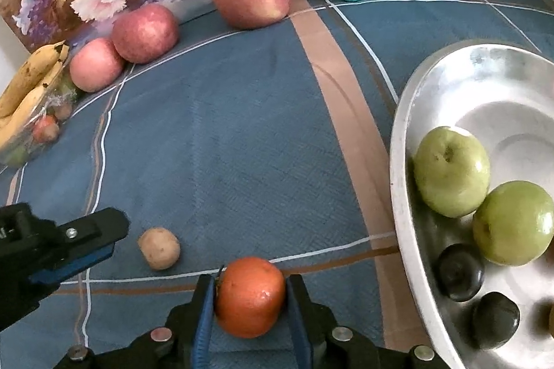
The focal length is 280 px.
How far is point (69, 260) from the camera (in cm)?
10.1
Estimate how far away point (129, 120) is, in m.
0.23
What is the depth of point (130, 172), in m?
0.20
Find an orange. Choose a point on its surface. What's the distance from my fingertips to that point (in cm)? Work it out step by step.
Where the fingertips would meet: pixel (250, 287), depth ≈ 12.9 cm
Orange: pixel (252, 289), depth ≈ 11.1 cm
Forward = object depth - fingertip depth = 11.1 - 12.9 = -1.8 cm
Right of the fingertips ≈ 0.1 cm
Down from the fingertips ≈ -0.4 cm
Distance = √(forward² + right² + down²) = √((-1.8)² + 0.1² + (-0.4)²) = 1.8 cm
